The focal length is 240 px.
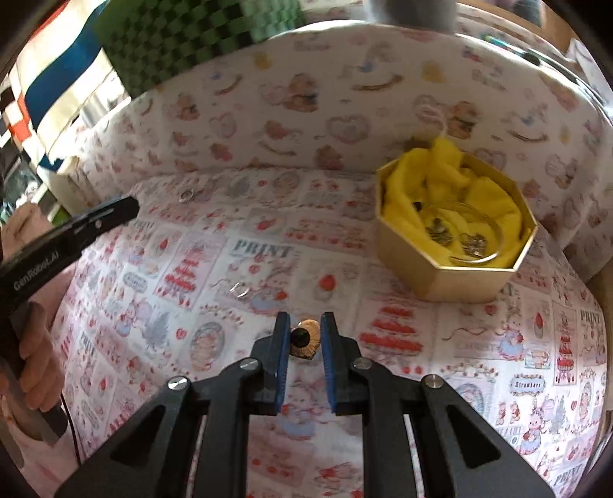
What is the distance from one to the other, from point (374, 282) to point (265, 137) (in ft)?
0.567

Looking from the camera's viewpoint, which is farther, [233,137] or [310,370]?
[233,137]

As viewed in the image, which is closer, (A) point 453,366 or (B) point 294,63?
(A) point 453,366

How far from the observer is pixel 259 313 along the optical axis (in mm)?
155

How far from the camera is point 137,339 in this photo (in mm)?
157

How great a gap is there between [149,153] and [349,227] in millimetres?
310

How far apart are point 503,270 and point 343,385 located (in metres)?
0.101

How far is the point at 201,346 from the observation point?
14.8cm

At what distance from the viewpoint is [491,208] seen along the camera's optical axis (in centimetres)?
13.3

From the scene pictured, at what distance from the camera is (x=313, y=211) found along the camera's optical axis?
196 mm

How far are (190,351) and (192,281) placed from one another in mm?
61

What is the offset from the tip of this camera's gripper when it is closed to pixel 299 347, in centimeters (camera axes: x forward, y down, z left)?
(-1.3, 1.0, 0.4)

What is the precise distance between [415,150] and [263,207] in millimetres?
141

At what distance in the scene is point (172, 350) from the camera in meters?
0.148

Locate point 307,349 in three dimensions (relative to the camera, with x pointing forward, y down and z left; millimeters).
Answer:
(116, 47, -1)

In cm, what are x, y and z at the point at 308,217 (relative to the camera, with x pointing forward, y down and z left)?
(19.4, -3.4, -0.3)

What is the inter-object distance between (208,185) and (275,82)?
0.476 feet

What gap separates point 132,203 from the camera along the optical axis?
133mm

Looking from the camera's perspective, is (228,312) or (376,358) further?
(228,312)

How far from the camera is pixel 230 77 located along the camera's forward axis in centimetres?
15.5

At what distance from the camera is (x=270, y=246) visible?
18.6cm

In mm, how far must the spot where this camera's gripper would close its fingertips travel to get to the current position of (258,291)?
51

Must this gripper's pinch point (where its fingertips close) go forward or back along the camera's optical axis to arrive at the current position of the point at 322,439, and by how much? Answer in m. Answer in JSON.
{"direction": "back", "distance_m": 0.026}

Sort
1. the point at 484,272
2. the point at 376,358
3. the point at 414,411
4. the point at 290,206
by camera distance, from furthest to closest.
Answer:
the point at 290,206 → the point at 376,358 → the point at 484,272 → the point at 414,411

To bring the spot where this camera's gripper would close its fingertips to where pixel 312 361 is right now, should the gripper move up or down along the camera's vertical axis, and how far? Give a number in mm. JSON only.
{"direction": "down", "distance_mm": 25}

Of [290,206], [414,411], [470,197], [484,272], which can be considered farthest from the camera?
[290,206]

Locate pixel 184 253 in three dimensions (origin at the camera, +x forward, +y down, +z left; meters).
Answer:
(0.201, -0.004, 0.113)
